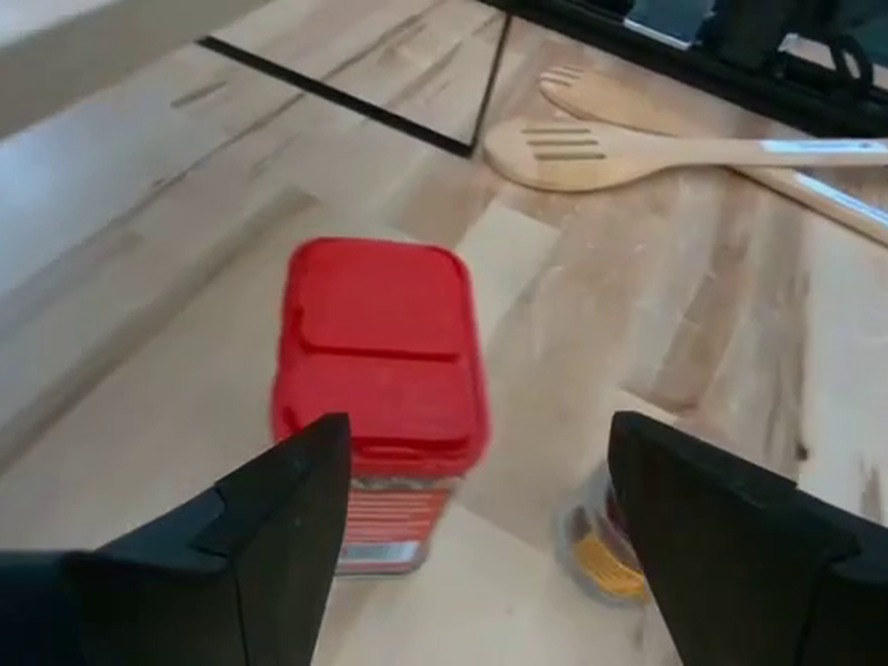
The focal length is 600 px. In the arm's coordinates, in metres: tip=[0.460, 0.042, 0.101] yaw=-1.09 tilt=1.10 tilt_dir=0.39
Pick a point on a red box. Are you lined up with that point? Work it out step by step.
Red box: at (376, 400)
Going straight down, the gripper lands at: (388, 619)
Gap right in the image ≈ -0.015 m
Gap up in the image ≈ 0.020 m
Image right, in the arm's axes = (cos(yaw), sin(yaw)) = (cos(-1.09), sin(-1.09)) = (0.462, -0.887)
Image up, in the arm's axes = (-sin(yaw), cos(yaw)) = (0.887, 0.462)
Move = gap right × image right + gap up × image up = -0.015 × (0.462, -0.887) + 0.020 × (0.887, 0.462) = (0.011, 0.023) m
Goal = tip + move = (0.460, 0.042) + (0.011, 0.023) = (0.471, 0.065) m
Length of the move = √(0.011² + 0.023²) = 0.025 m
Lined up (within 0.02 m)? 0.025 ≥ 0.02, so no
